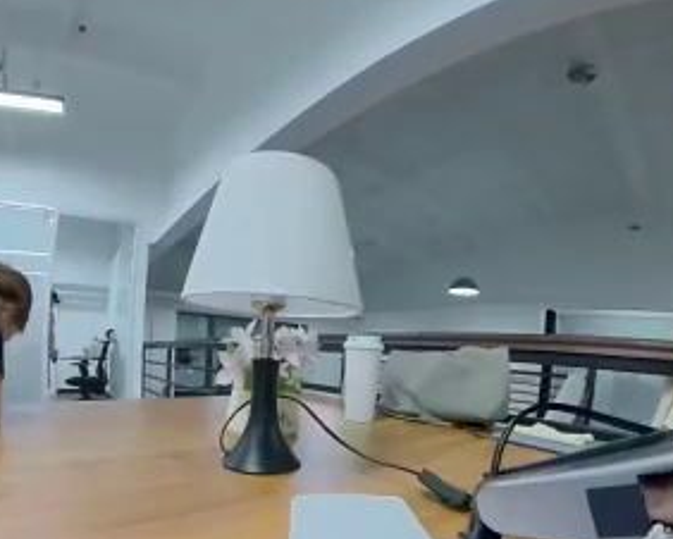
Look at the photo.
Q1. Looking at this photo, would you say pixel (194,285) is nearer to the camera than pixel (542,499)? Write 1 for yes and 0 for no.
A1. 0

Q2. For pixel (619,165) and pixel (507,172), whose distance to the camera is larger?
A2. pixel (507,172)

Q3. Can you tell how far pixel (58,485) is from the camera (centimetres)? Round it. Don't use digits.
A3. twenty-six centimetres

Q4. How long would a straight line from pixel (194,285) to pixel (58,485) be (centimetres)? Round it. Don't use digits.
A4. twenty-five centimetres

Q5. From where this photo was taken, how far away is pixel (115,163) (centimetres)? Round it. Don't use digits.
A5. three hundred eighty-four centimetres

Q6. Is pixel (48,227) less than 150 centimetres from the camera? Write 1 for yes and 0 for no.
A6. 0

